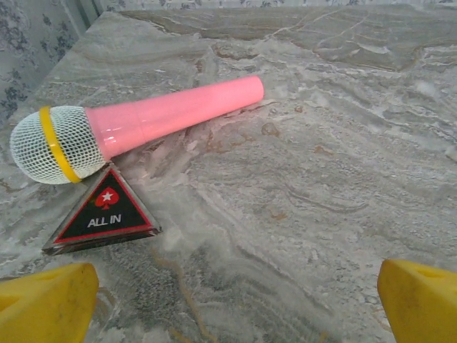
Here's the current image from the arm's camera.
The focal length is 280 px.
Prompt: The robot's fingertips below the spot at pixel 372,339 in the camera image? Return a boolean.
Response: False

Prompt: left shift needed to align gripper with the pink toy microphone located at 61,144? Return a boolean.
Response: True

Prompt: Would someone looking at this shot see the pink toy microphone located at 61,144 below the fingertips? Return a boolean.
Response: False

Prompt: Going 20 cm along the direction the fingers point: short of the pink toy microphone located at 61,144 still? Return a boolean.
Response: False

